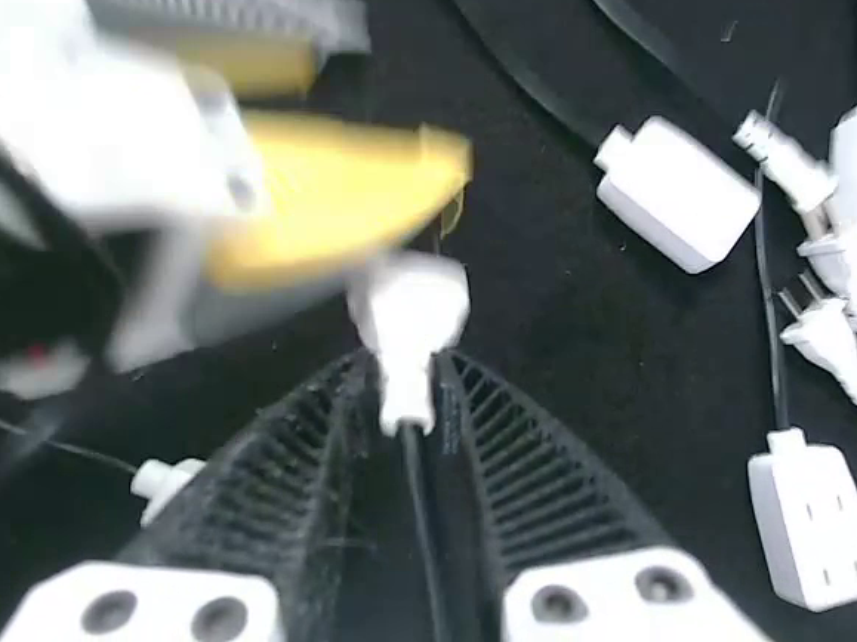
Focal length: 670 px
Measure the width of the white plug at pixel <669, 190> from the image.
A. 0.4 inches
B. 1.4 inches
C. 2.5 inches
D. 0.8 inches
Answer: B. 1.4 inches
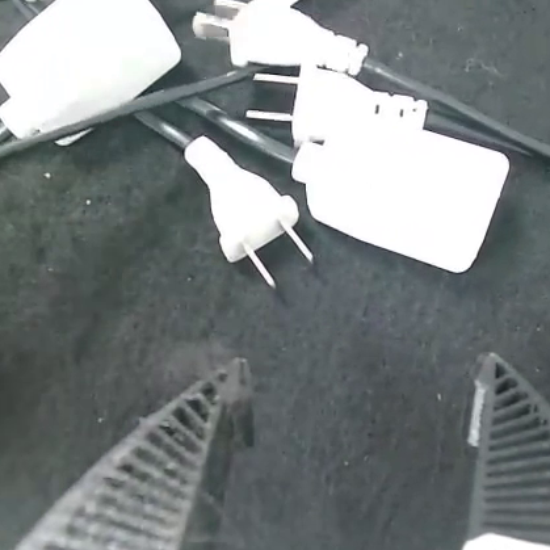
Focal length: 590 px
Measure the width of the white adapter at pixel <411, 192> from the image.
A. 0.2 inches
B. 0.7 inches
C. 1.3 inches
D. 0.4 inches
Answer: C. 1.3 inches
